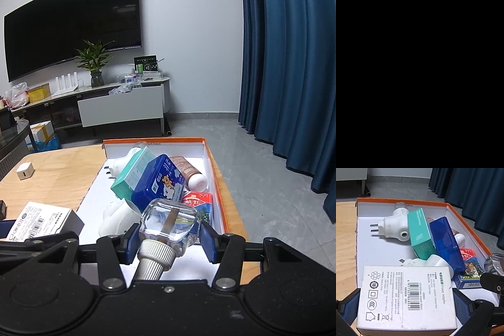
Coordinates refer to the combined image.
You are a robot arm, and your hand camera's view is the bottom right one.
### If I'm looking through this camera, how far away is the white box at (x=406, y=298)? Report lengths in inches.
roughly 5.2 in

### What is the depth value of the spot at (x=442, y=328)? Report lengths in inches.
roughly 4.6 in

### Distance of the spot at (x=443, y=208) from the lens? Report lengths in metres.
roughly 0.445 m

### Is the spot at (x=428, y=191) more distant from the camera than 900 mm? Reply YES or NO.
YES

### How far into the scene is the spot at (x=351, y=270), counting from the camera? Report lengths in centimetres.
roughly 27.0 cm

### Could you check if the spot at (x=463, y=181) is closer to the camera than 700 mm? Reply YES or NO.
NO

